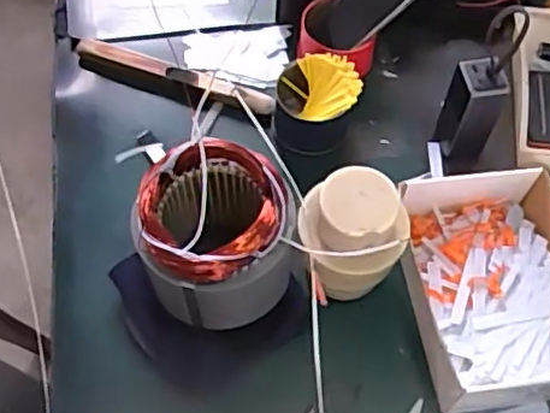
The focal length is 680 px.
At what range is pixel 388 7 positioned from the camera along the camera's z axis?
876mm

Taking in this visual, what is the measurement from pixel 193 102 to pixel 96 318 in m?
0.315

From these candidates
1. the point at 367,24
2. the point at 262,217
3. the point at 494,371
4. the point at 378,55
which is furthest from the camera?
the point at 378,55

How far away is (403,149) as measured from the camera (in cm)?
89.2

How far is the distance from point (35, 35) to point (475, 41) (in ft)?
4.805

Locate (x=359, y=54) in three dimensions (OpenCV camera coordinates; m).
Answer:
(0.109, -0.196, 0.888)

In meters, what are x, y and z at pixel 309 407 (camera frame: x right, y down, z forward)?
(0.035, 0.202, 0.686)

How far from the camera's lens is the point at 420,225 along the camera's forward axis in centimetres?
81.1

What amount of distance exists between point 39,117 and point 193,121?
1.172 m

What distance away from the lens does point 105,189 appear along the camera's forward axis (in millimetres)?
859

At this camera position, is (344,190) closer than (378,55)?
Yes

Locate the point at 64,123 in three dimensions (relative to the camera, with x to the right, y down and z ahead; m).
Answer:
(-0.283, -0.112, 0.918)

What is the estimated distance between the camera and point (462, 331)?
0.731m

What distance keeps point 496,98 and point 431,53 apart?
0.216 meters

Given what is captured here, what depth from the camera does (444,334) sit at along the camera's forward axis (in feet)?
2.402

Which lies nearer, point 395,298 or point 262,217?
point 262,217

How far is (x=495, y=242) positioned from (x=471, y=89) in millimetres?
176

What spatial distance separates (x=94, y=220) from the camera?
0.834 metres

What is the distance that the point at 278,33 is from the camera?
98.2 centimetres

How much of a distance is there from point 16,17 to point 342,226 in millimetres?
1710

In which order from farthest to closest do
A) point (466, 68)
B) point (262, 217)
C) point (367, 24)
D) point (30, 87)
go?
1. point (30, 87)
2. point (367, 24)
3. point (466, 68)
4. point (262, 217)

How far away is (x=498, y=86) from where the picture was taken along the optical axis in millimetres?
774

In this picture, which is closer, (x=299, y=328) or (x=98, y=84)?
(x=299, y=328)
